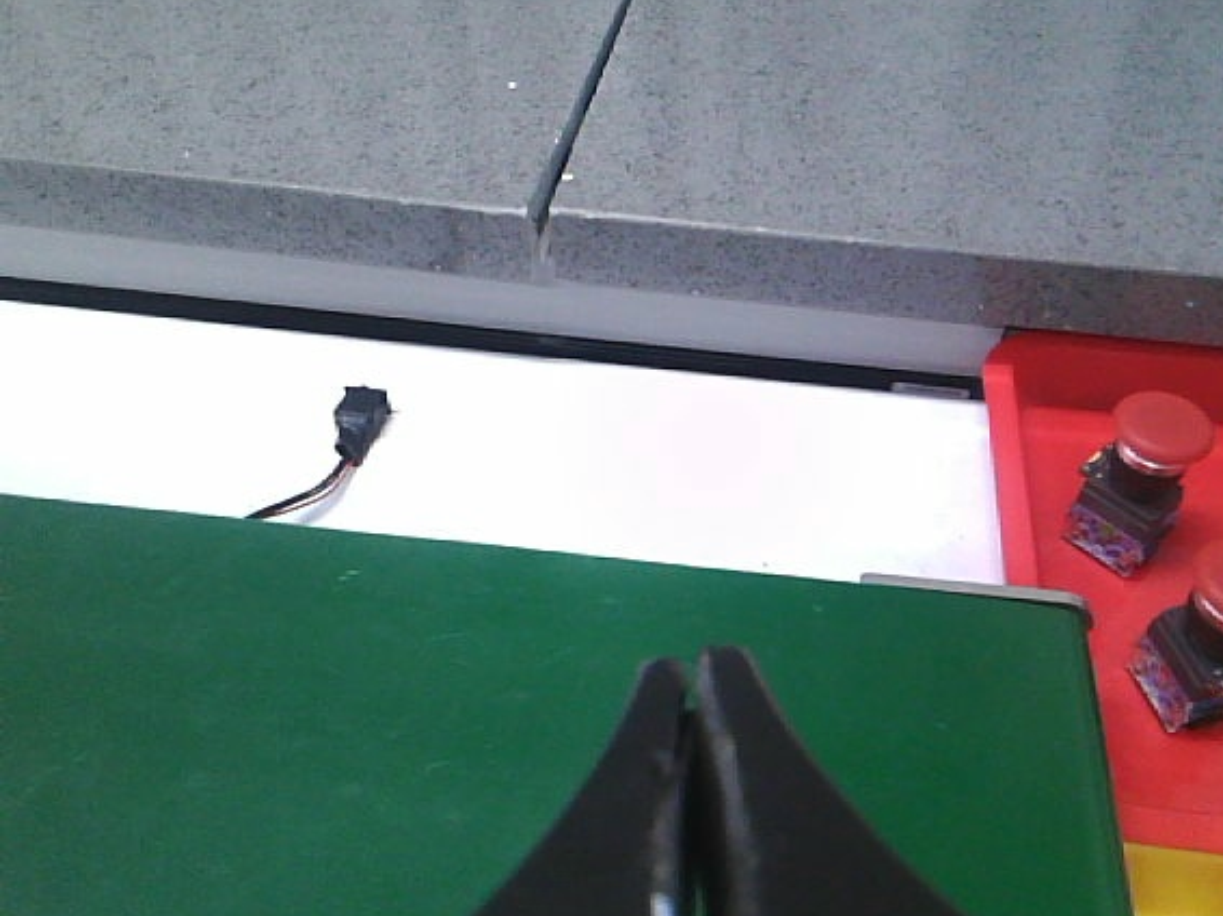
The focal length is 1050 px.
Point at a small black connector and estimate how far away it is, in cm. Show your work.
Location: (361, 413)
Edges: (341, 454), (374, 389)
Span in pixels = √((374 − 341)² + (454 − 389)²) = 73 px
Physical span ≈ 3.5 cm
Depth = focal length × physical span ÷ span in pixels = 1050 × 3.5 ÷ 73 = 50.3 cm
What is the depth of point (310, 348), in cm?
53.9
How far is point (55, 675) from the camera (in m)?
0.33
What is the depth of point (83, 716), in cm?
32.3
